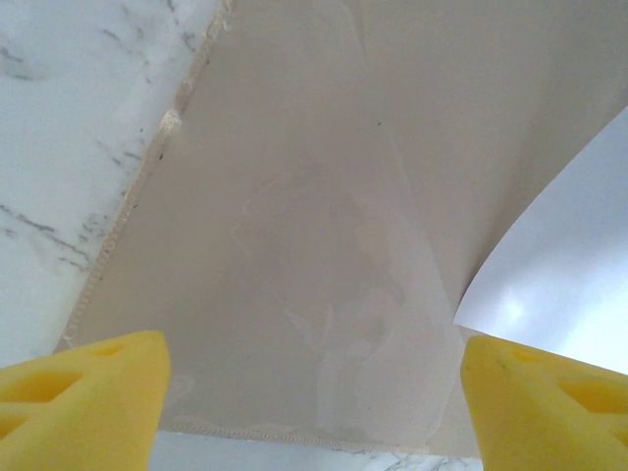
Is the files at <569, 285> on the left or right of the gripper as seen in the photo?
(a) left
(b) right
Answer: b
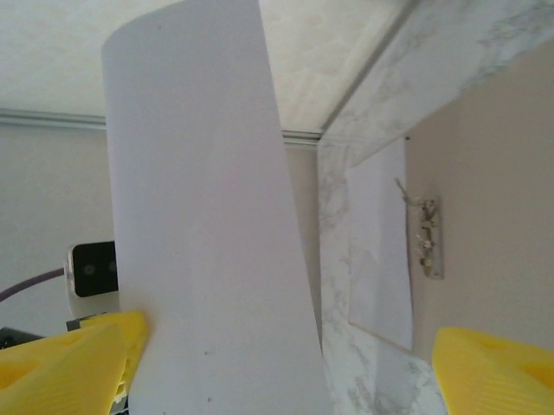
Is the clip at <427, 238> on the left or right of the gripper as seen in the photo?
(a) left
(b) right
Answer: b
